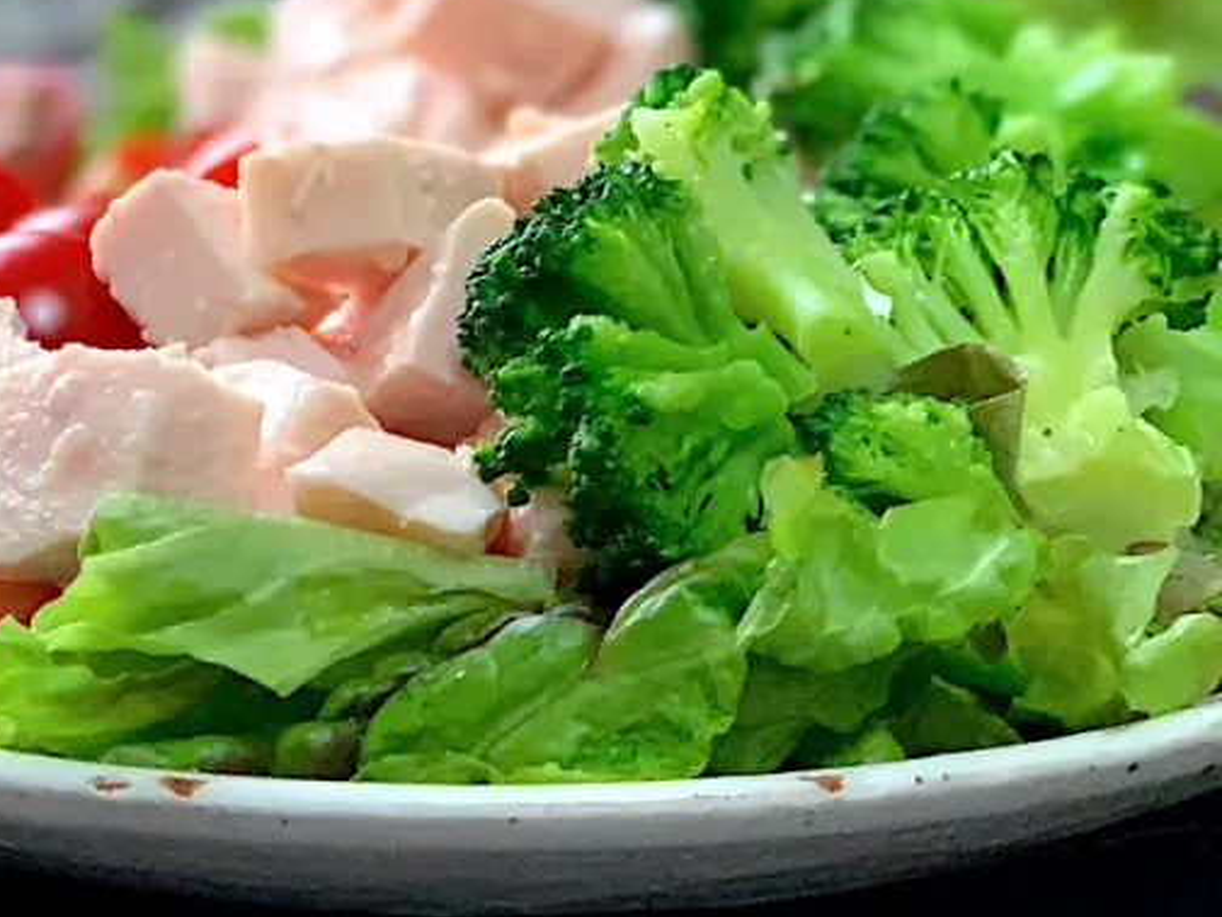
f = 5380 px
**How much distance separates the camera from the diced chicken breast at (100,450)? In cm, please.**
52.7 cm

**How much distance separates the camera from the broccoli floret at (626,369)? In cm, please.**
51.7 cm

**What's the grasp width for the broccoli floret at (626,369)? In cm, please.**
3.7 cm

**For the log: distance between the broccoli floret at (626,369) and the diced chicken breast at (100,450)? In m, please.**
0.052 m

